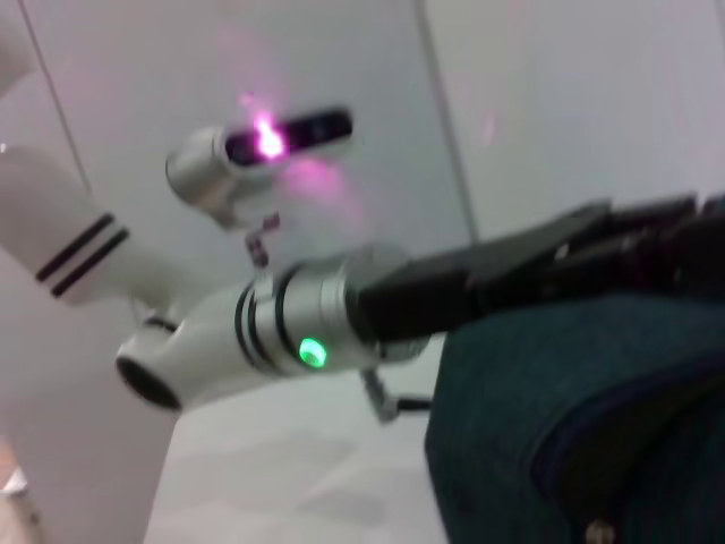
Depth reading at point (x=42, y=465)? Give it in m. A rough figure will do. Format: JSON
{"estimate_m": 1.4}
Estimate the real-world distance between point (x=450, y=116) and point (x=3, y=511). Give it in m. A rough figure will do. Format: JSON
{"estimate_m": 1.4}
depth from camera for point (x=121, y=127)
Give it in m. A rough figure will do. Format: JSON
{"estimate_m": 1.2}
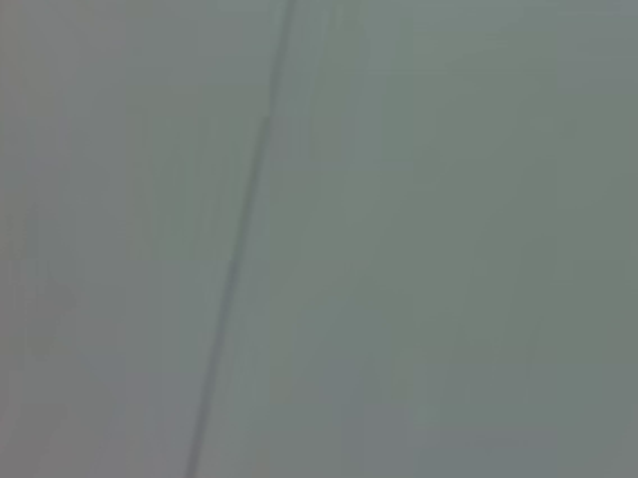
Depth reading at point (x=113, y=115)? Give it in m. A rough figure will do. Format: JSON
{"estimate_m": 0.9}
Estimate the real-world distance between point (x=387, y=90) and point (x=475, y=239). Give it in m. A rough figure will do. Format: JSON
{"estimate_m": 0.1}
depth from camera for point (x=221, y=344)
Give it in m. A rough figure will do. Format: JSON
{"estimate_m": 0.7}
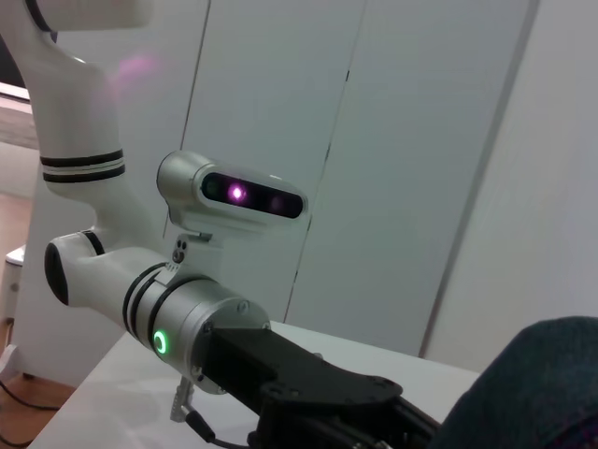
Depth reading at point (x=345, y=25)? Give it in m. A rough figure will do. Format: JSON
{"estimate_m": 1.2}
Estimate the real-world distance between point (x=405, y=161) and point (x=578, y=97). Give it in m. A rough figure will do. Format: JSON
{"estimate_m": 0.4}
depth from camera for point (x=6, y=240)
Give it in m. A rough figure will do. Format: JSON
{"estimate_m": 2.5}
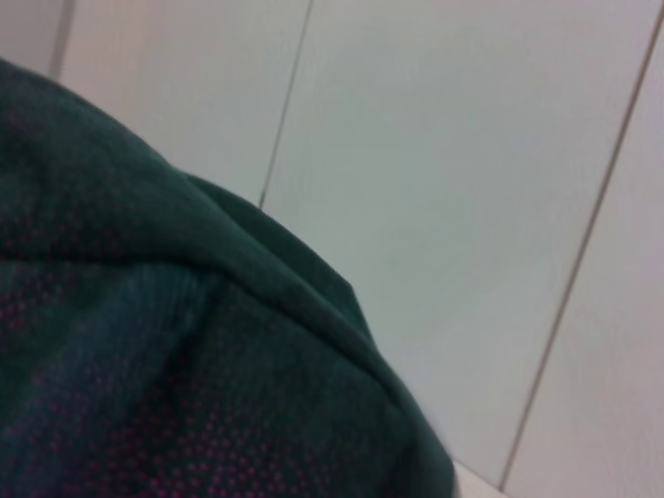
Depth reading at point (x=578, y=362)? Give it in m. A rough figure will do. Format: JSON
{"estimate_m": 0.4}
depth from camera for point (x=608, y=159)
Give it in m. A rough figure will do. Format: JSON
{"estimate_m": 0.4}
